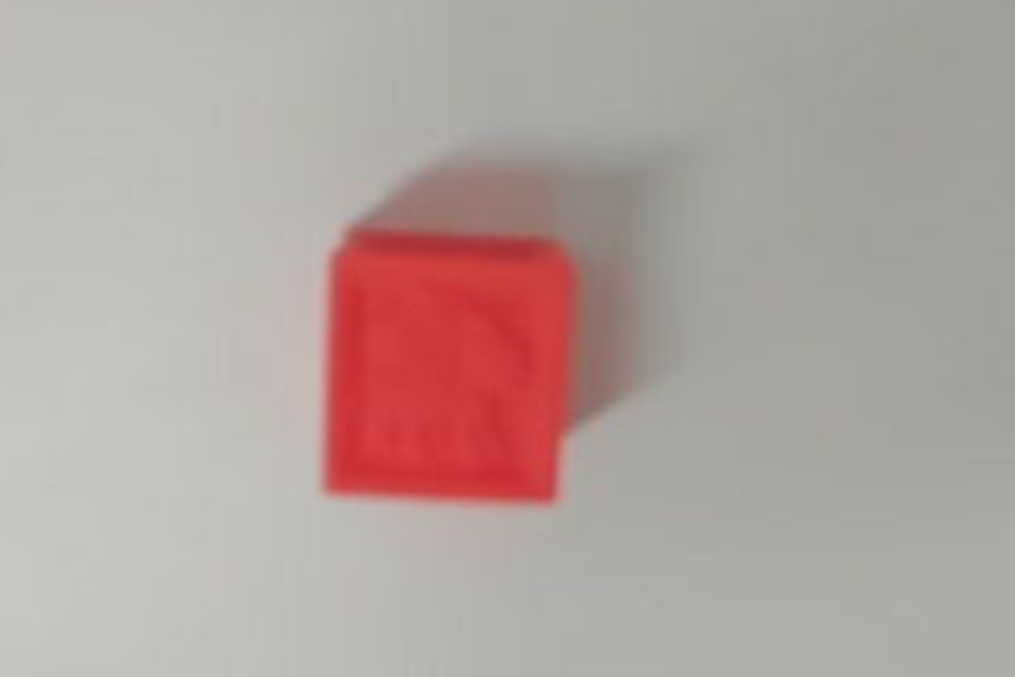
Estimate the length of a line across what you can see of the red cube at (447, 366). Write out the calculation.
True span: about 5.3 cm
Endpoints: (330, 361), (567, 373)
Apparent span = sqrt((567 - 330)^2 + (373 - 361)^2) = 237 px
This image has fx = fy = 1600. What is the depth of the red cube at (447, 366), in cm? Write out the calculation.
Distance from the camera = focal length * true span / apparent span = 1600 * 5.3 / 237 = 35.8 cm
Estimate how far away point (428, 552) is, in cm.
42.1
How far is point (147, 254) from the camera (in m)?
0.400
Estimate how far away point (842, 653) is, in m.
0.428
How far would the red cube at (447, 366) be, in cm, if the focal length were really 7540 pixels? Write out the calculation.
Distance from the camera = focal length * true span / apparent span = 7540 * 5.3 / 237 = 168.6 cm
